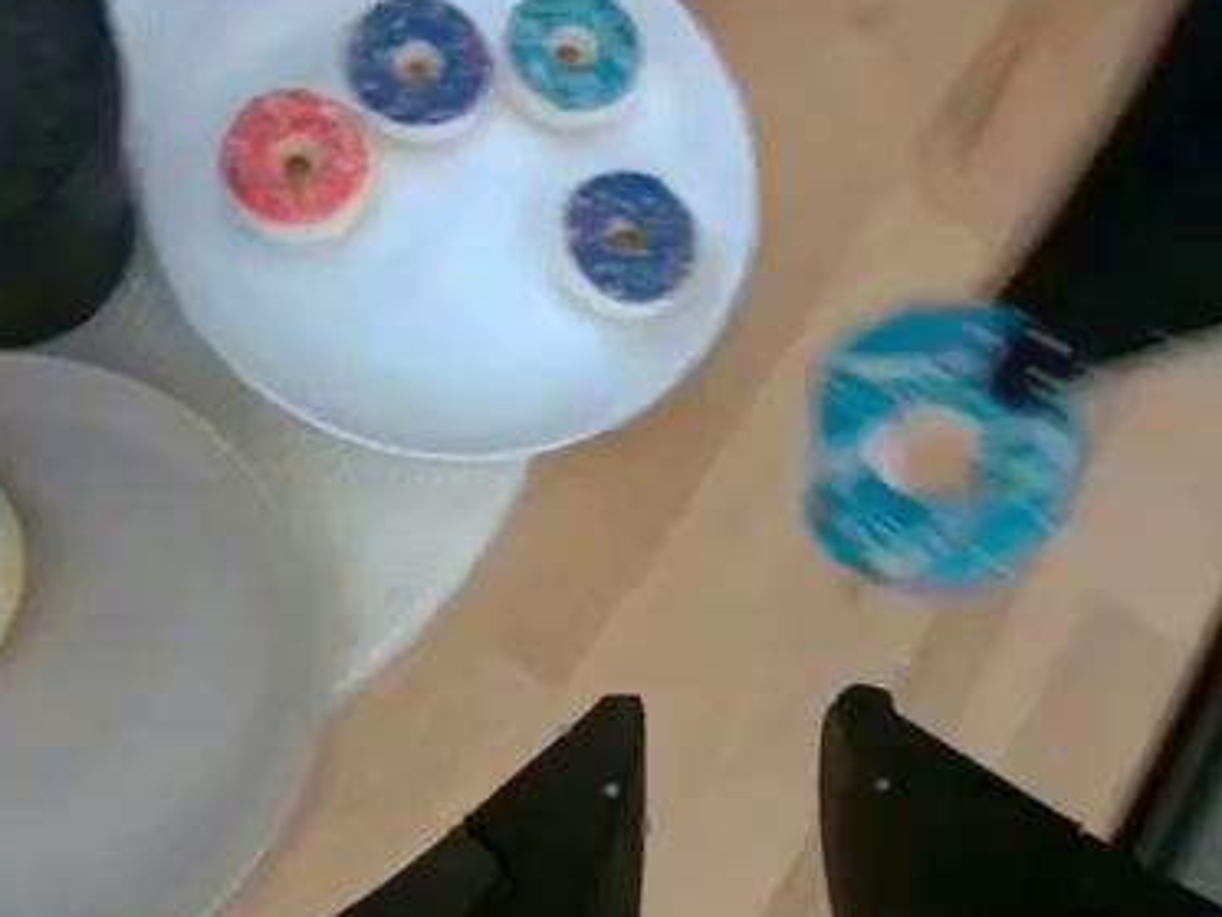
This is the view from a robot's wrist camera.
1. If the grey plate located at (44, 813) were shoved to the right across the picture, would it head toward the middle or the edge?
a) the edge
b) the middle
b
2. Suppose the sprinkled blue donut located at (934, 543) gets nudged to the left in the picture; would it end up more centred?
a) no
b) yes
b
